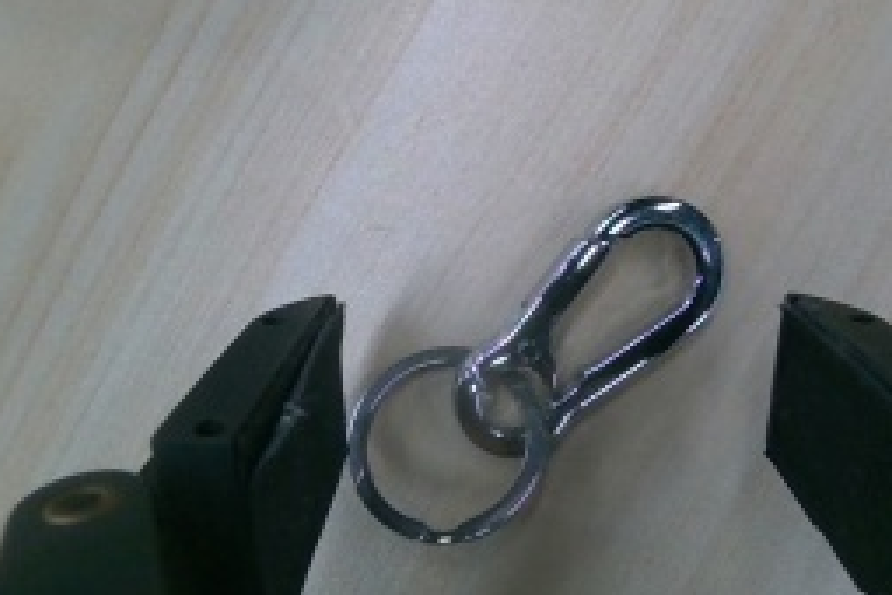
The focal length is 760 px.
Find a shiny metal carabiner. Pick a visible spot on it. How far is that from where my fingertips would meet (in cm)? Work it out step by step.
Where the fingertips would meet: pixel (551, 351), depth ≈ 11.4 cm
Shiny metal carabiner: pixel (515, 362), depth ≈ 12.1 cm
Forward = object depth - fingertip depth = 12.1 - 11.4 = 0.7 cm
Right of the fingertips ≈ -0.5 cm
Down from the fingertips ≈ 0.2 cm
Total distance = sqrt(forward^2 + right^2 + down^2) = sqrt(0.7^2 + (-0.5)^2 + 0.2^2) = 0.9 cm
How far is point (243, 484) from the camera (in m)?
0.068
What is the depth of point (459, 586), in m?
0.122
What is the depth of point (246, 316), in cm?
12.4
